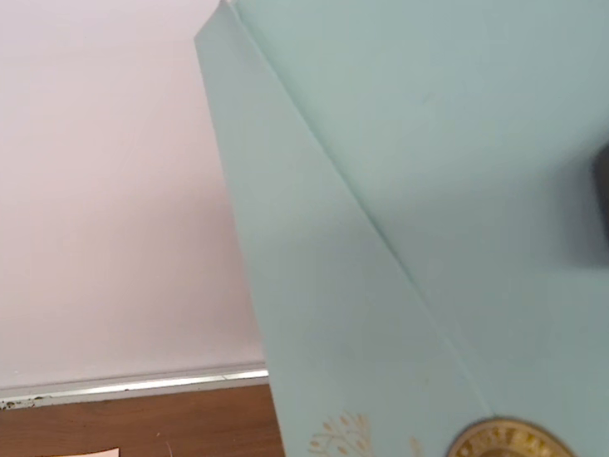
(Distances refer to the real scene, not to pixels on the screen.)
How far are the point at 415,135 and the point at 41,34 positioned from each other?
345 millimetres

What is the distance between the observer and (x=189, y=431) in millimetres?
473

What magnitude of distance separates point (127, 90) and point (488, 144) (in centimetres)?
34.7

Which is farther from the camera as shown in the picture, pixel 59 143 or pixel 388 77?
pixel 59 143

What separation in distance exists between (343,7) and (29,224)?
390 millimetres

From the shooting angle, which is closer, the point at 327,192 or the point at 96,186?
the point at 327,192

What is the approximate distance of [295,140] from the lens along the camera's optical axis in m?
0.120

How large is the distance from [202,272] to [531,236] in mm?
410

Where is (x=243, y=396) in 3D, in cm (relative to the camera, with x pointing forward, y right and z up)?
(51.2, -5.8, -14.9)

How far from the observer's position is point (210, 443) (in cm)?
46.5

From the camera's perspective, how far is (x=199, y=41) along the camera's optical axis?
13.6 cm

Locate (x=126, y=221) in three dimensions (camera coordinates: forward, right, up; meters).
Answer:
(0.449, -0.147, 0.005)

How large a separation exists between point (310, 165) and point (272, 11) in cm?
3.2

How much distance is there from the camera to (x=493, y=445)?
0.091m

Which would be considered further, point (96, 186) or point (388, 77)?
point (96, 186)

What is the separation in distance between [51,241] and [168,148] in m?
0.124

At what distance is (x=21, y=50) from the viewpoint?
37.4 cm

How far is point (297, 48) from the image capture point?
122mm

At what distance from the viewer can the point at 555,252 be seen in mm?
93

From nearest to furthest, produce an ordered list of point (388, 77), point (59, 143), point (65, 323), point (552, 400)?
point (552, 400)
point (388, 77)
point (59, 143)
point (65, 323)

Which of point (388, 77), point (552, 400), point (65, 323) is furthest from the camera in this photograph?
point (65, 323)

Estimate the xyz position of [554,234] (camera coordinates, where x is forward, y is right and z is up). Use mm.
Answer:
(94, 36, -2)

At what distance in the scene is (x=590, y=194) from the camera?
9.3 cm
